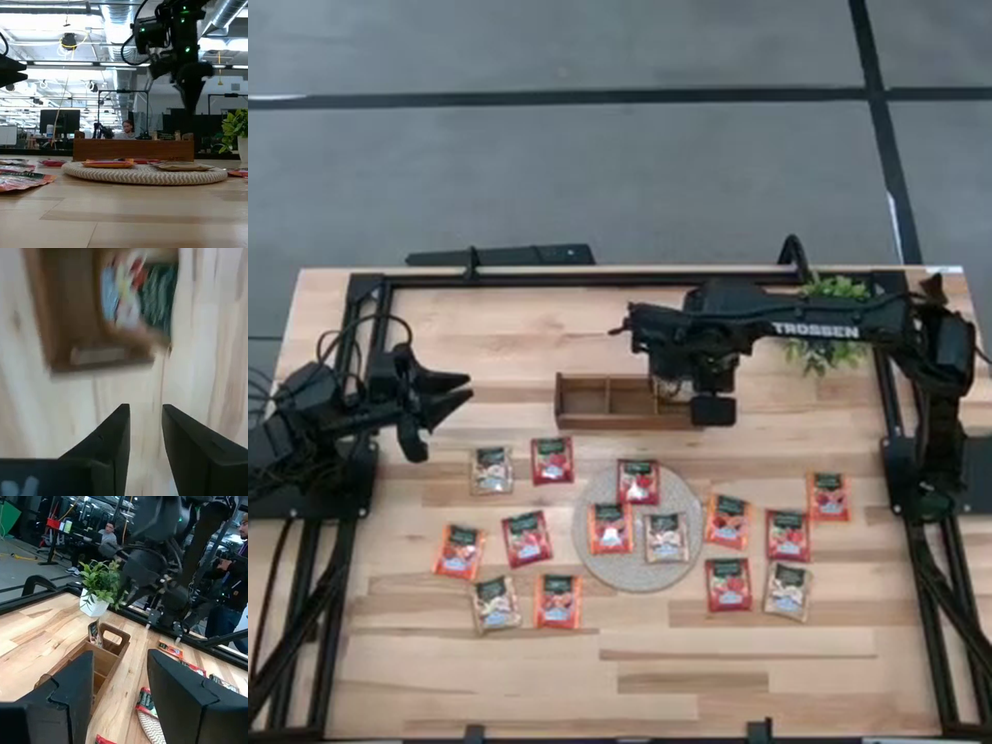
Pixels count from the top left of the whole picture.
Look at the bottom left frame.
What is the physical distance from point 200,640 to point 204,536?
1.121 feet

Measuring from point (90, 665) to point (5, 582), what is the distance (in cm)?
321.5

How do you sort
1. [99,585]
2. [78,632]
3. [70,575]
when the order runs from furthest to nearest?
[70,575] > [99,585] > [78,632]

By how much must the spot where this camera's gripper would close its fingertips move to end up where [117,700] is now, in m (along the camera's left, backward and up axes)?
(0.011, -0.256, -0.113)

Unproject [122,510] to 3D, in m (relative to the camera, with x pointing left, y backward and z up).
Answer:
(0.036, -3.581, 1.750)

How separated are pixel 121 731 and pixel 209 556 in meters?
0.52

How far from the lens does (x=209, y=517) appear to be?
1.785 ft

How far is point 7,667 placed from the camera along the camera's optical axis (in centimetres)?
33.1

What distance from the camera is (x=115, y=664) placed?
0.38 meters

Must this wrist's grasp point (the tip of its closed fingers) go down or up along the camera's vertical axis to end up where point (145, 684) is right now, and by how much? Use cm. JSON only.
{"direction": "down", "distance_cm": 10.7}

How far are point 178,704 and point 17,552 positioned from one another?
4.66m

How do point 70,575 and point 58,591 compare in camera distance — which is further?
point 70,575

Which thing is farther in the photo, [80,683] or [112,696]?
[112,696]

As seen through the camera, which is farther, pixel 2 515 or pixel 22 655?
pixel 2 515

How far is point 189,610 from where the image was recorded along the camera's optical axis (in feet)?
2.42

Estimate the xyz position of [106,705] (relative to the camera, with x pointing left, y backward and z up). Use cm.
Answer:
(2.8, -34.7, -13.3)

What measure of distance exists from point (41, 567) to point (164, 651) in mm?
3769

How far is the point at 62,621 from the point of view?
1.829 ft

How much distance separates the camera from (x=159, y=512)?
297 millimetres

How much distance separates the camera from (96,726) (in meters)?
0.30

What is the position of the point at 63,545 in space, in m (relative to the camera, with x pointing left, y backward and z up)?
(1.084, -3.921, 1.325)

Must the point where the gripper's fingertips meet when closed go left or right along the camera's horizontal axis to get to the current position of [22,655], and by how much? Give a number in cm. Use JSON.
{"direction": "left", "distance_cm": 17.6}

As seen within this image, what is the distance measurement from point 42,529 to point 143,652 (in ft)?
13.00

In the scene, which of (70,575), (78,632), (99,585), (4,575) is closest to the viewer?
(78,632)

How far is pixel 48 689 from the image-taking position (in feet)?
0.21

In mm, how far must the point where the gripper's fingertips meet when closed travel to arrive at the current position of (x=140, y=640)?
539

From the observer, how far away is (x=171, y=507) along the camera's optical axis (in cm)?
29.5
